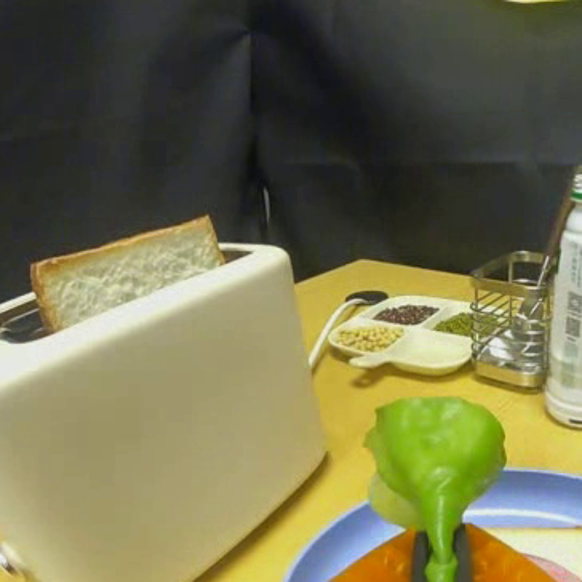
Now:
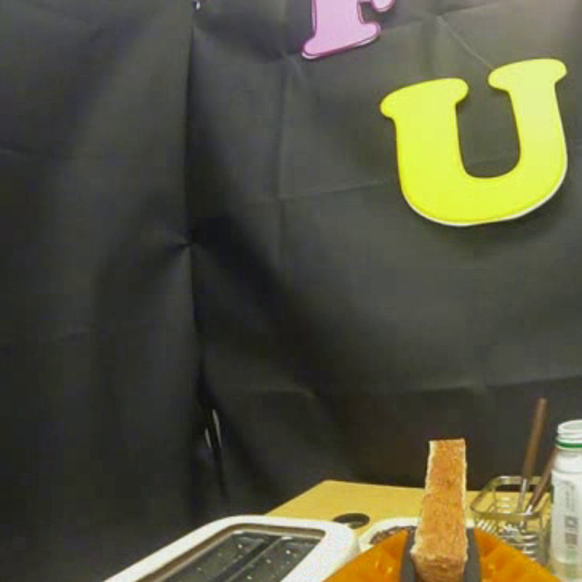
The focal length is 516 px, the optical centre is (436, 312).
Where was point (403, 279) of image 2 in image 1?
[462, 56]
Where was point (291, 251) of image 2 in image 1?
[350, 33]
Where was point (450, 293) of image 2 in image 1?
[509, 71]
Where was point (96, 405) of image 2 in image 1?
[136, 188]
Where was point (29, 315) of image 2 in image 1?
[73, 106]
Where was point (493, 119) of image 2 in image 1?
out of view
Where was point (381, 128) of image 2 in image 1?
out of view
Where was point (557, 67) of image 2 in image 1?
out of view
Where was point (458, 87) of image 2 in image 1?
out of view
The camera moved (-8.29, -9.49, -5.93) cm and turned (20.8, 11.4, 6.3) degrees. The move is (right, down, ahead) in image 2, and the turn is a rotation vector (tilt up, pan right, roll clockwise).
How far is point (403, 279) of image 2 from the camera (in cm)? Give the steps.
Match in image 1: (462, 56)
Lens distortion: too large to triangulate
Depth ≈ 78.9 cm
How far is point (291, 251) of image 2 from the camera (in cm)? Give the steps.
Match in image 1: (350, 33)
Lens distortion: too large to triangulate
Depth ≈ 85.1 cm
